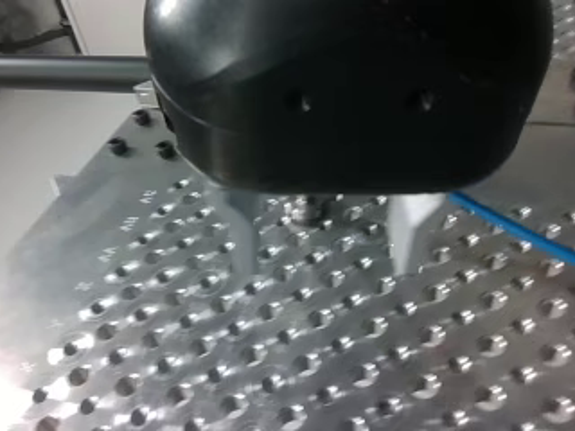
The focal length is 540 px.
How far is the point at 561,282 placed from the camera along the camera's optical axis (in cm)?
20.3

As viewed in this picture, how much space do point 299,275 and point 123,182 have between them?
119 mm

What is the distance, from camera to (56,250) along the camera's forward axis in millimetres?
252

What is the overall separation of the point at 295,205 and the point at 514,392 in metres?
0.12

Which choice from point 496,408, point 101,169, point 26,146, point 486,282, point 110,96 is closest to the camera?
point 496,408

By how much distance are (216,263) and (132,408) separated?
0.07 meters

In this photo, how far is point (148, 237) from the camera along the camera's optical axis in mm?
251

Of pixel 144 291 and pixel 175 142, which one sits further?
pixel 175 142

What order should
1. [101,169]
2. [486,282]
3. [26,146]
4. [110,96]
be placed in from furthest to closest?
[110,96] > [26,146] > [101,169] > [486,282]

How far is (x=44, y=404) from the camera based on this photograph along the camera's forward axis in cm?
19.1

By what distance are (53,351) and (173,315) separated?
1.84 inches

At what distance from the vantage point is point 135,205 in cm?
27.0

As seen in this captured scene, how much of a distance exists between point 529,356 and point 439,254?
5.3cm

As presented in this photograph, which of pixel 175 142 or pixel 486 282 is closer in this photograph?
pixel 486 282

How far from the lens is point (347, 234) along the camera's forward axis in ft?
0.78

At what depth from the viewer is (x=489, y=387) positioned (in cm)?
17.6

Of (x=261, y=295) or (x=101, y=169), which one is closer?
(x=261, y=295)

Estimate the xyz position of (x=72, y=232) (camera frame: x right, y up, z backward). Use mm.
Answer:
(-102, -8, -260)

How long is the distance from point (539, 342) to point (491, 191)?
0.08 m

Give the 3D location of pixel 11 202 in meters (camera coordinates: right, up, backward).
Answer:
(-0.757, 0.037, -1.504)

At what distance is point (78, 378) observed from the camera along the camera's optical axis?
197 millimetres

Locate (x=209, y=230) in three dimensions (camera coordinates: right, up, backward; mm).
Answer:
(-36, -7, -250)

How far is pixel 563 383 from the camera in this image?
17.3 cm
